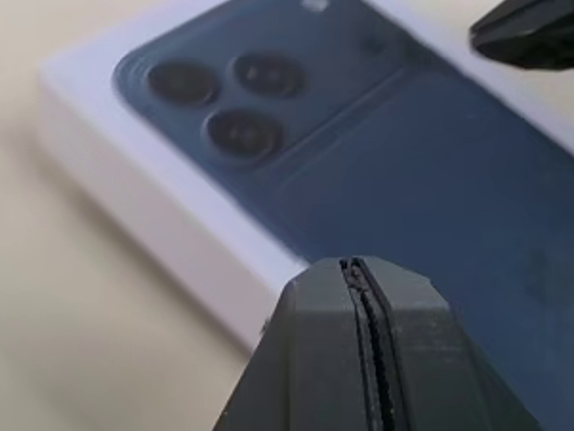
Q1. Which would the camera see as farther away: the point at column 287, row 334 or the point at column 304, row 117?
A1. point at column 304, row 117

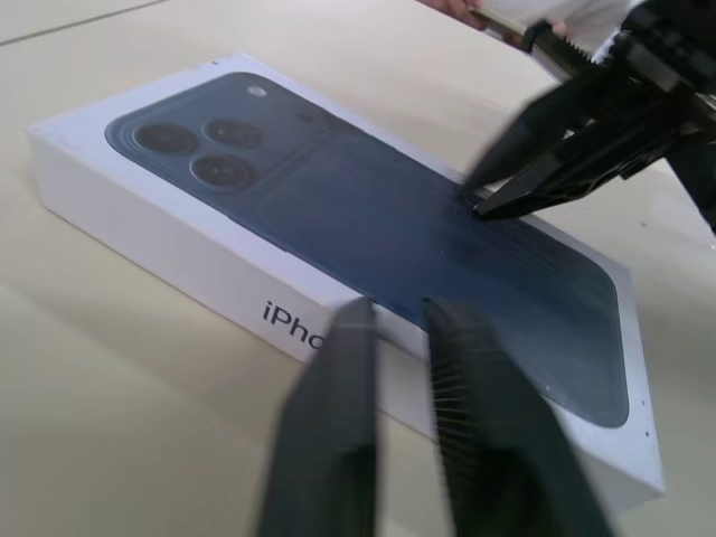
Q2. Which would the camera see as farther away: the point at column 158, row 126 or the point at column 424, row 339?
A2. point at column 158, row 126

